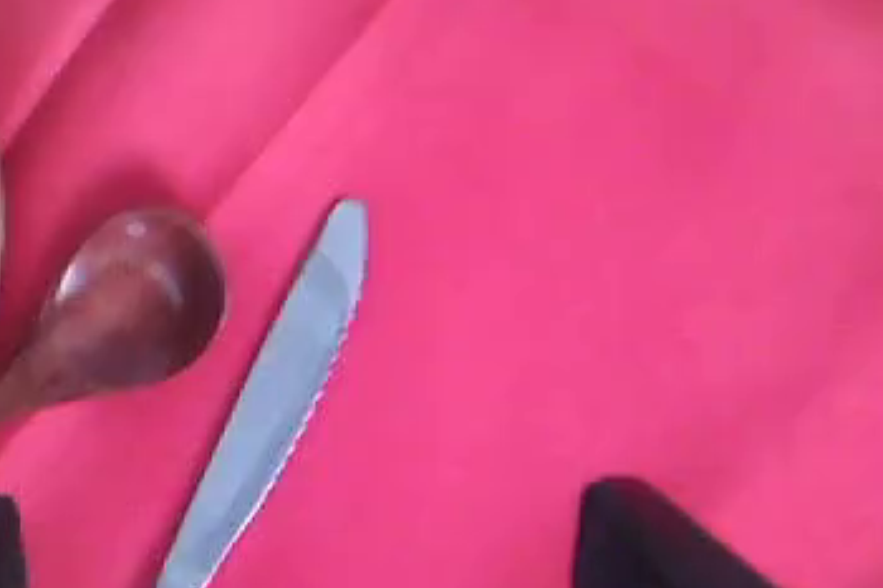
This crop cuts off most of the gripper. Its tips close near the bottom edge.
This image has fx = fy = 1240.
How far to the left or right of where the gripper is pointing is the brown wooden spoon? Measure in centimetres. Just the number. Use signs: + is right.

-3.5

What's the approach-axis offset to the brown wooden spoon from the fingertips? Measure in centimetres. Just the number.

17.1

